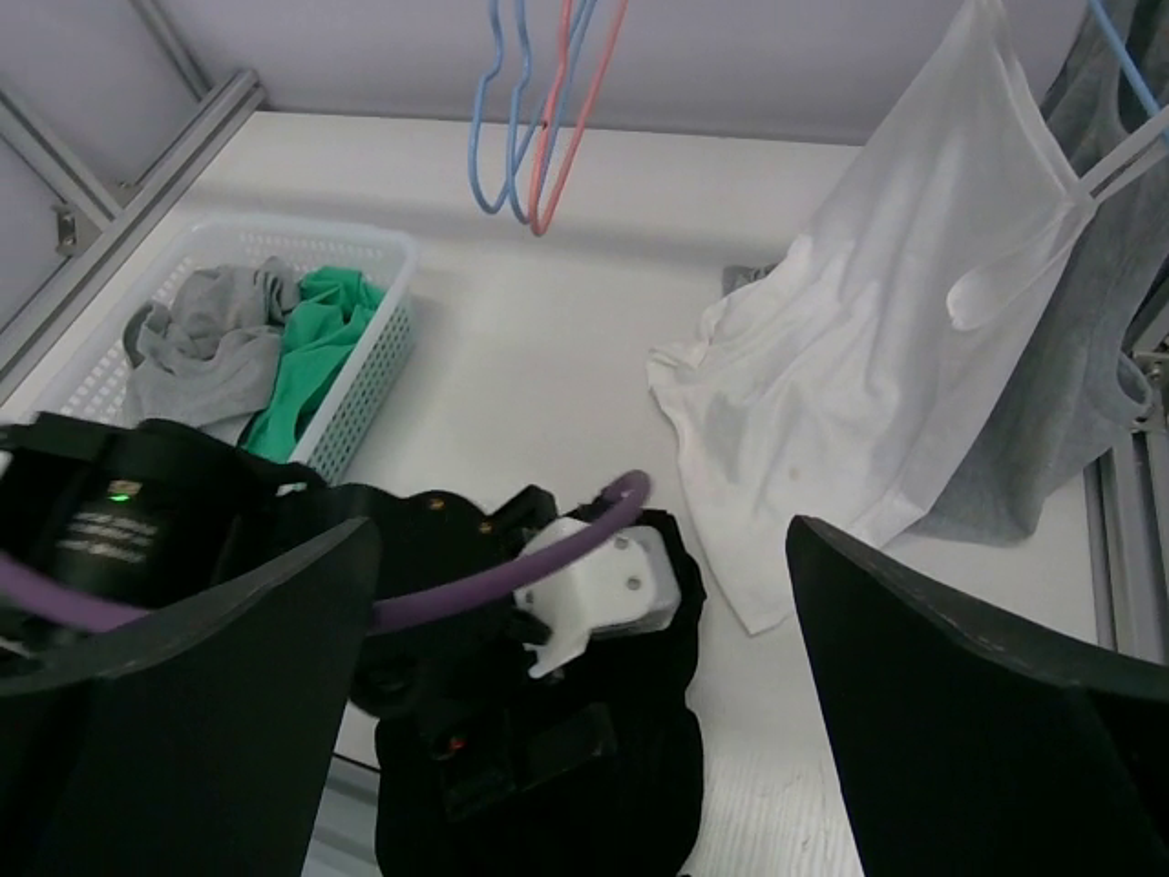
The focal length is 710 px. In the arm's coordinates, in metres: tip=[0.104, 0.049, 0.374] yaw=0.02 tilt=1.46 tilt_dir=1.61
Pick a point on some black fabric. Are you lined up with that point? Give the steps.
Black fabric: pixel (623, 813)
Going straight down, the gripper lands at: (666, 774)
Offset right in the image ≈ -0.026 m
Offset up in the image ≈ -0.021 m
Image right, in the arm's axes = (cos(yaw), sin(yaw)) = (cos(0.02), sin(0.02)) = (1.000, 0.020)
Image up, in the arm's axes = (-sin(yaw), cos(yaw)) = (-0.020, 1.000)
Move = offset right * image right + offset up * image up = -0.026 * (1.000, 0.020) + (-0.021) * (-0.020, 1.000) = (-0.026, -0.022) m
Goal = tip + move = (0.104, 0.049) + (-0.026, -0.022) = (0.078, 0.027) m
Length of the move = sqrt((-0.026)^2 + (-0.022)^2) = 0.034 m
Lined up (within 0.02 m)? 0.034 >= 0.02, so no
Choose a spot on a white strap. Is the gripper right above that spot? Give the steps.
White strap: pixel (1126, 169)
Going straight down, the gripper lands at: (666, 774)
Offset right in the image ≈ 0.208 m
Offset up in the image ≈ 0.181 m
Image right, in the arm's axes = (cos(yaw), sin(yaw)) = (cos(0.02), sin(0.02)) = (1.000, 0.020)
Image up, in the arm's axes = (-sin(yaw), cos(yaw)) = (-0.020, 1.000)
Move = offset right * image right + offset up * image up = 0.208 * (1.000, 0.020) + 0.181 * (-0.020, 1.000) = (0.204, 0.185) m
Goal = tip + move = (0.104, 0.049) + (0.204, 0.185) = (0.308, 0.234) m
Length of the move = sqrt(0.204^2 + 0.185^2) = 0.275 m
Lined up (within 0.02 m)? 0.275 >= 0.02, so no
